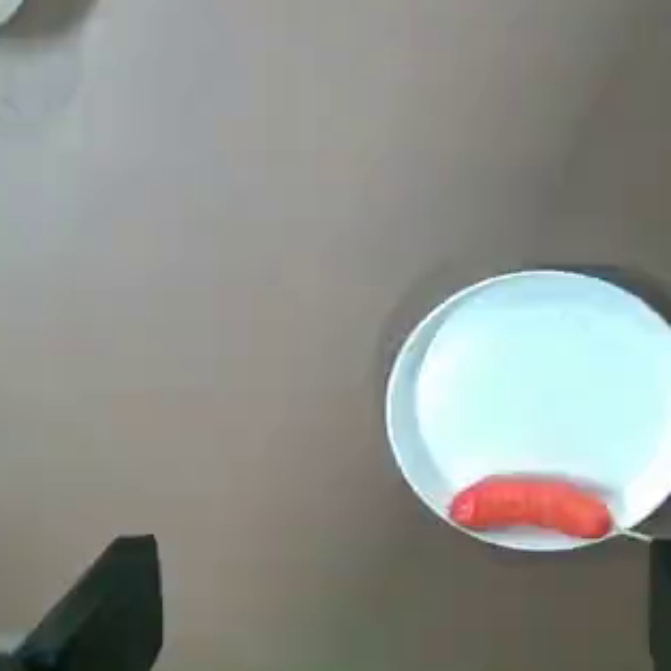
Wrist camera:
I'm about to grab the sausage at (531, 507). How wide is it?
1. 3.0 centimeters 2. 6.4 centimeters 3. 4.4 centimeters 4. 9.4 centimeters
1

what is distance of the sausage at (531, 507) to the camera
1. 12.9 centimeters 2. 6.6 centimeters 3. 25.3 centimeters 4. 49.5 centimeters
4

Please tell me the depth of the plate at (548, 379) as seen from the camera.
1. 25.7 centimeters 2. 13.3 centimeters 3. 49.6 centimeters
3

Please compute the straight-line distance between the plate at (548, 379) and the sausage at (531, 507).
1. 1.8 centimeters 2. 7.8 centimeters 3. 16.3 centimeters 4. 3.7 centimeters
2

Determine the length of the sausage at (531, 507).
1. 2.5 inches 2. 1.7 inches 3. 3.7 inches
3

